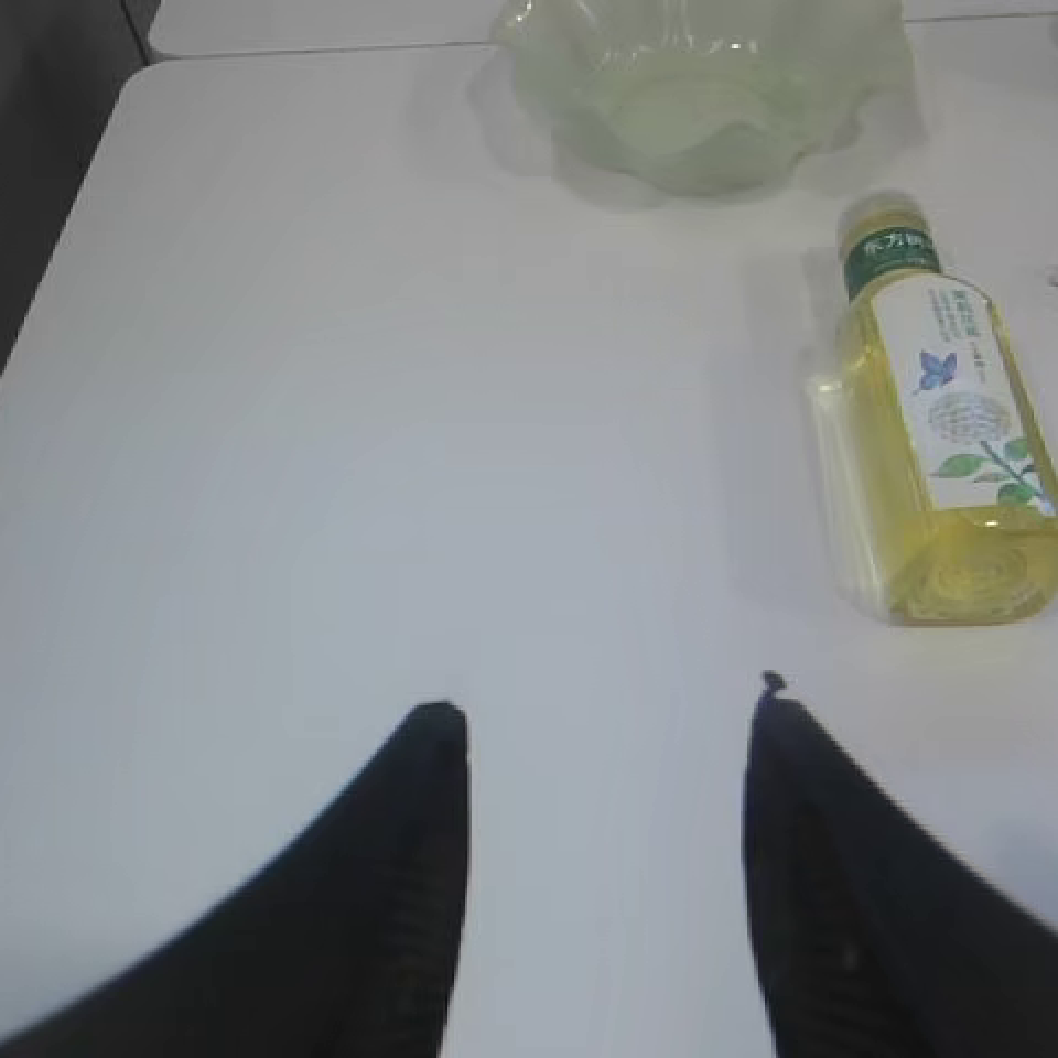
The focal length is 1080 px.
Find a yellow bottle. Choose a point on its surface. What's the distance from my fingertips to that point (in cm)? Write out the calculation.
Where the fingertips would meet: pixel (608, 777), depth ≈ 12.0 cm
Yellow bottle: pixel (944, 422), depth ≈ 38.9 cm
Forward = object depth - fingertip depth = 38.9 - 12.0 = 26.9 cm
Right of the fingertips ≈ 12.5 cm
Down from the fingertips ≈ -5.7 cm
Distance = √(forward² + right² + down²) = √(26.9² + 12.5² + (-5.7)²) = 30.2 cm
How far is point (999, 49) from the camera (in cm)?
65.4
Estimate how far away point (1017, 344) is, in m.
0.497
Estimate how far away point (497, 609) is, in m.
0.418
